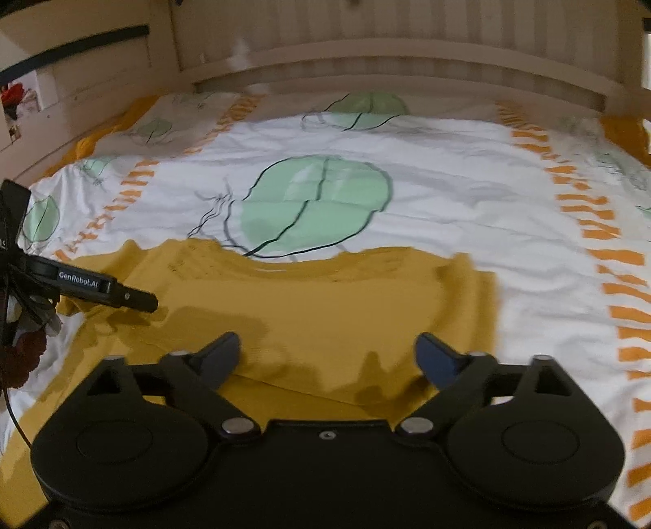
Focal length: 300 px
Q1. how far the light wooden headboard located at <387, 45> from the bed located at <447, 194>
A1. 75.0 cm

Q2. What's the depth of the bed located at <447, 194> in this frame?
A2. 35.8 cm

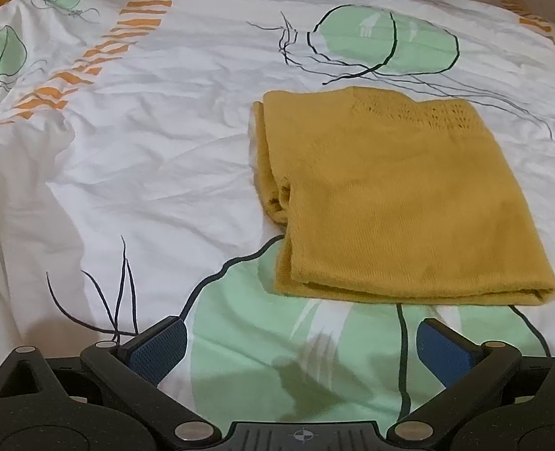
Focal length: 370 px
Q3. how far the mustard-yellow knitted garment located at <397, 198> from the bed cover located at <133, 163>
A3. 21.3 cm

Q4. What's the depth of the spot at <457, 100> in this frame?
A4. 31.6 cm

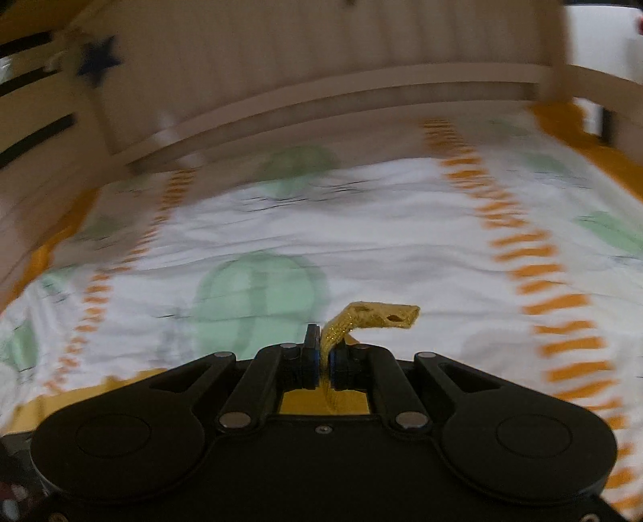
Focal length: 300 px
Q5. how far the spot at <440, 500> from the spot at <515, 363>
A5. 28.2 cm

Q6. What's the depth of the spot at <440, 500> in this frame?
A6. 3.5 cm

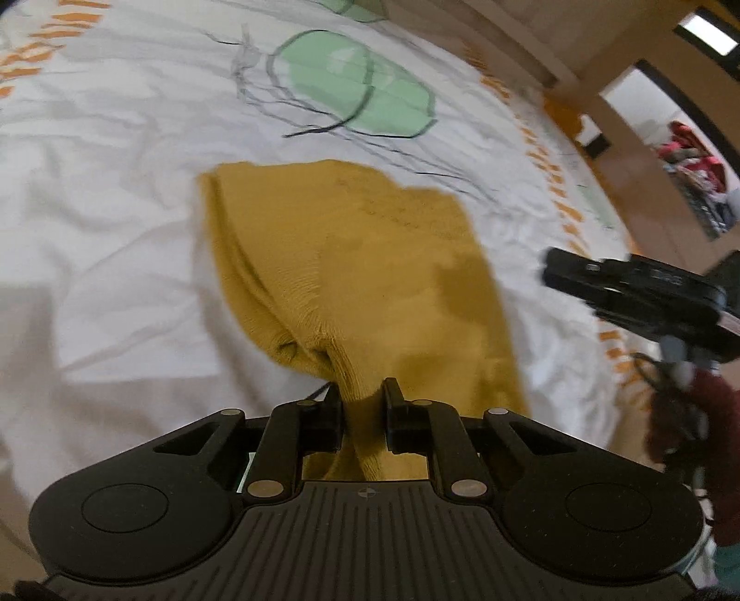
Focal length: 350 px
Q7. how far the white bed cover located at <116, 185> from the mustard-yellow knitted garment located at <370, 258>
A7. 17.4 cm

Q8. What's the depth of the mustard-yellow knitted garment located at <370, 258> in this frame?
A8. 20.9 cm

